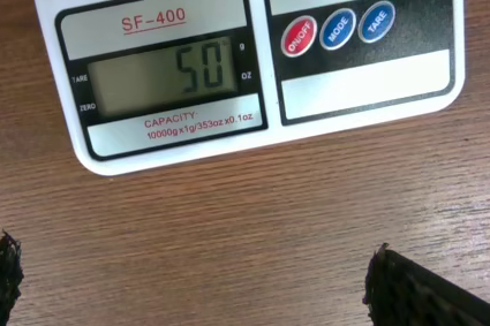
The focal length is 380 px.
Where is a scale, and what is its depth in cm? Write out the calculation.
Pixel: (243, 37)
Edge pixels: (47, 50), (464, 50)
Size in pixels = 464 - 47 = 417 px
Physical size ≈ 15.4 cm
Distance = focal length × physical size / size in pixels = 380 × 15.4 / 417 = 14.0 cm
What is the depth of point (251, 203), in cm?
16.1
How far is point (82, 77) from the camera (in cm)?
13.6
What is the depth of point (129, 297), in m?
0.16
